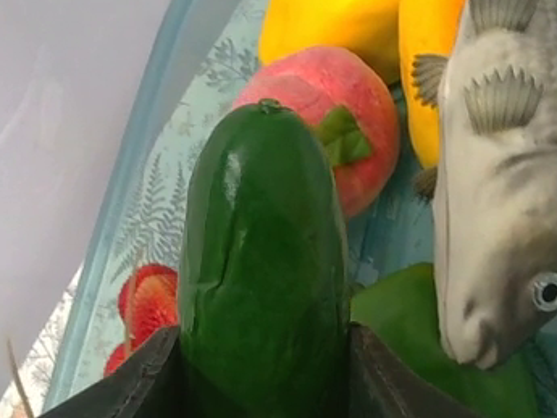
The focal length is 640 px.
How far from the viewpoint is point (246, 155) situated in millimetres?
119

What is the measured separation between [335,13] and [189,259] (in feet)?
0.601

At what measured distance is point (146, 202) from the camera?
450 mm

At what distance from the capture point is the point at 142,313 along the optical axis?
246 millimetres

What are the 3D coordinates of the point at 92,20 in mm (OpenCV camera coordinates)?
(-129, -131, 450)

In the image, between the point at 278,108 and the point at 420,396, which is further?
the point at 278,108

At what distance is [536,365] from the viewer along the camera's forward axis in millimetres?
228

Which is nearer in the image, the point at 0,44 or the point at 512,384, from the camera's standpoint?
the point at 512,384

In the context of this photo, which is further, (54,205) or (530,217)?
(54,205)

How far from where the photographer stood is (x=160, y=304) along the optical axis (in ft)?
0.800

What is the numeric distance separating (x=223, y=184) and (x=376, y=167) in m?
0.153

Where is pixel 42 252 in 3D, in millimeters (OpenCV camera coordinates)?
(-188, 35, 501)

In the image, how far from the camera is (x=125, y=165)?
0.329 m

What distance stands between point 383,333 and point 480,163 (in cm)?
5.8

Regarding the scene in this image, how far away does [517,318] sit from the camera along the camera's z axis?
0.533 feet

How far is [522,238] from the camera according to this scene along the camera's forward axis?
0.163 m

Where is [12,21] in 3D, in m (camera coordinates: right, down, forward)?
(-0.175, -0.123, 0.424)

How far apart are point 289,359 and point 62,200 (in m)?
0.408

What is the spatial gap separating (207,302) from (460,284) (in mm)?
77

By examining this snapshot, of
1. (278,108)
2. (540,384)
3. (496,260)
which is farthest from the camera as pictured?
(540,384)

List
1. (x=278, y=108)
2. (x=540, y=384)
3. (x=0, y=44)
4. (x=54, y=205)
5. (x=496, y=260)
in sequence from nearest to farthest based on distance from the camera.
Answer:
(x=278, y=108), (x=496, y=260), (x=540, y=384), (x=0, y=44), (x=54, y=205)

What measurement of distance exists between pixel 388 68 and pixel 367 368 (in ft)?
0.627

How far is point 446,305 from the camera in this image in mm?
171
